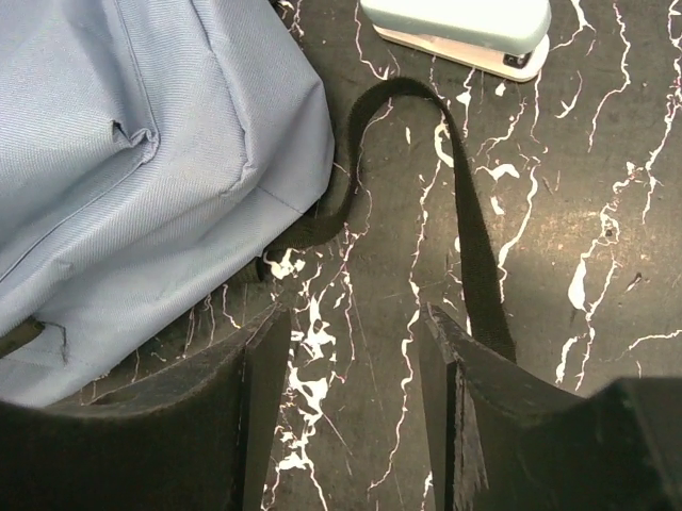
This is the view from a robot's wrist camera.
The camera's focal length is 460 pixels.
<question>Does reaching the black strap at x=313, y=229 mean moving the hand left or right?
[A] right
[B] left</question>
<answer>[B] left</answer>
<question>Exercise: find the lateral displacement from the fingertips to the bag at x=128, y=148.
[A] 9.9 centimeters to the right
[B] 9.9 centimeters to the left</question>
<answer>[B] 9.9 centimeters to the left</answer>
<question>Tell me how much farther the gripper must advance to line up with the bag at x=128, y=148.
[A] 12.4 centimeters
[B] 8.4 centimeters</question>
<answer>[B] 8.4 centimeters</answer>
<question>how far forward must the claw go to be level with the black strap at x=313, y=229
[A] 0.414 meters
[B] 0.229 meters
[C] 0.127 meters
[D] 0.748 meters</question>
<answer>[C] 0.127 meters</answer>
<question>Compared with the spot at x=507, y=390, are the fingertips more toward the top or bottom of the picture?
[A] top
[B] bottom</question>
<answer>[A] top</answer>
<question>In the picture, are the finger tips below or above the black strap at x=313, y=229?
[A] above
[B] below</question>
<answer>[B] below</answer>
